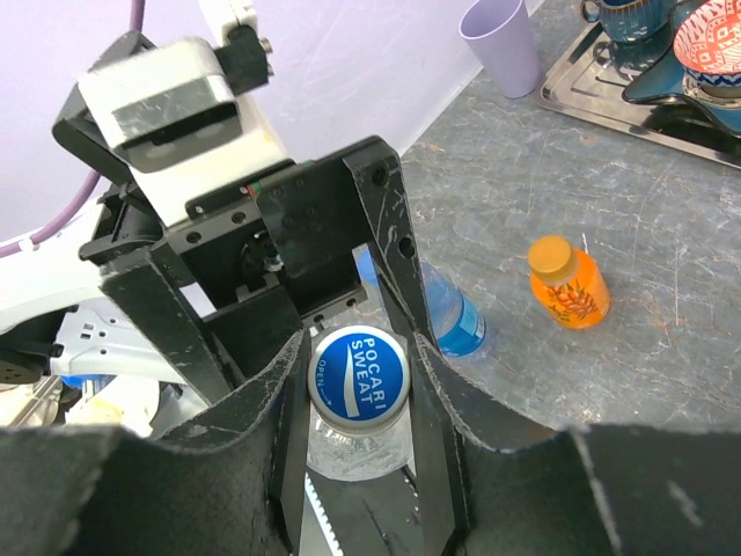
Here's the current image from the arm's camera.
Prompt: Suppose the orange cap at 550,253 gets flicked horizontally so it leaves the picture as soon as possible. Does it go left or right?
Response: right

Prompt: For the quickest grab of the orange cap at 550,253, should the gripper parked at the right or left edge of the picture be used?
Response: right

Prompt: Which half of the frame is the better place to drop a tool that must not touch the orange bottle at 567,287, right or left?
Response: left

